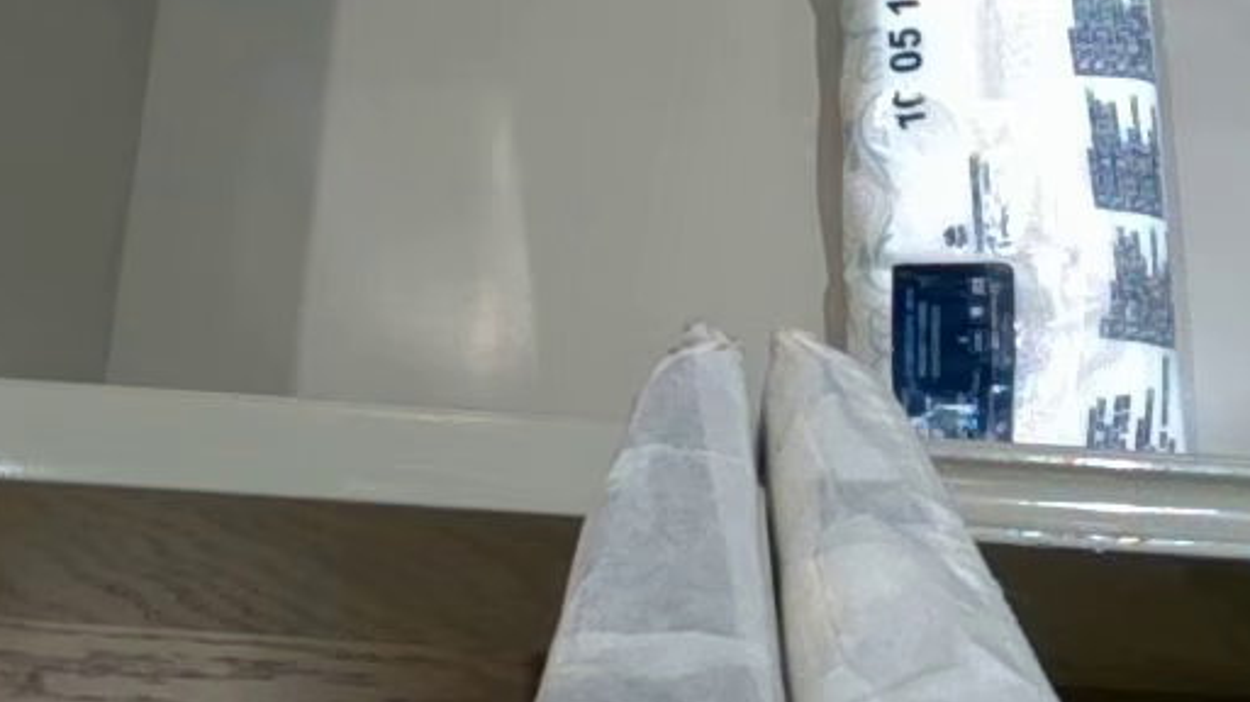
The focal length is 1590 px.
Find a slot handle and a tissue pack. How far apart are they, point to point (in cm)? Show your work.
Slot handle: at (1168, 505), depth ≈ 29.5 cm
Tissue pack: at (1014, 218), depth ≈ 48.9 cm
Difference across the image ≈ 8.7 cm
Depth difference = 48.9 − 29.5 = 19.4 cm
Straight-line distance = √(difference across the image² + depth difference²) = √(8.7² + 19.4²) = 21.3 cm
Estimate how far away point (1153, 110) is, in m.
0.503
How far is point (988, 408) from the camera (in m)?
0.473
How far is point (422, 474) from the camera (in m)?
0.294
